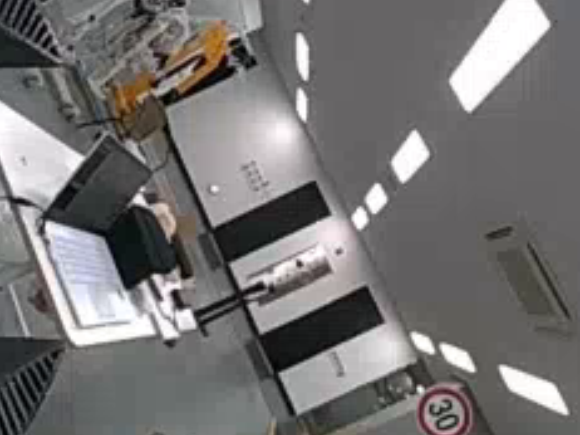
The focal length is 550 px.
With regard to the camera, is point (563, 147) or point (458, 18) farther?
point (458, 18)

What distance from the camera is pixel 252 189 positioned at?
31.672 ft

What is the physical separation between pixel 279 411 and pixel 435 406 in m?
5.650

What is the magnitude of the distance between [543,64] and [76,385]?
284.8 cm

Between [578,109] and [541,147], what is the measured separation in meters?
0.508

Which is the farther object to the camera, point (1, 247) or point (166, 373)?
point (166, 373)

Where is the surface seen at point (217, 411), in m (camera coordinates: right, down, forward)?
(-0.696, 1.820, 5.155)

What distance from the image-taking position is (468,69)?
11.261 ft

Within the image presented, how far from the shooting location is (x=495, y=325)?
17.802 feet

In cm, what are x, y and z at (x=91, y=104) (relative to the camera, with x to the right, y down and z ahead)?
(-195.1, -111.0, 518.9)

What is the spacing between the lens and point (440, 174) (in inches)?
197.56

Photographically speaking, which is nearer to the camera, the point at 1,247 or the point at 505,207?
the point at 1,247

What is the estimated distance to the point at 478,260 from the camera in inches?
201.28

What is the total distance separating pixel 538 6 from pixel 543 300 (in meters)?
2.339

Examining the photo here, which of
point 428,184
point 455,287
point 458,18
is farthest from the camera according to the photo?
point 455,287

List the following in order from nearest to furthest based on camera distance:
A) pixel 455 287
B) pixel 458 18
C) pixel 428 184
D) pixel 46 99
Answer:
1. pixel 458 18
2. pixel 46 99
3. pixel 428 184
4. pixel 455 287

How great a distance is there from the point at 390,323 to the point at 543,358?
5713 mm

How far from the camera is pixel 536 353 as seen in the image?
4.810m

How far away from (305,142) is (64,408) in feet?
25.518

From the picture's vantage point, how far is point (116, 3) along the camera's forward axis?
489.5 cm

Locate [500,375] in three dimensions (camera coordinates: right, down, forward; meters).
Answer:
(2.258, 1.704, 6.079)

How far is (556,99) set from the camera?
2.911 meters

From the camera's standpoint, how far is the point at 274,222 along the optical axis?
10.019 m
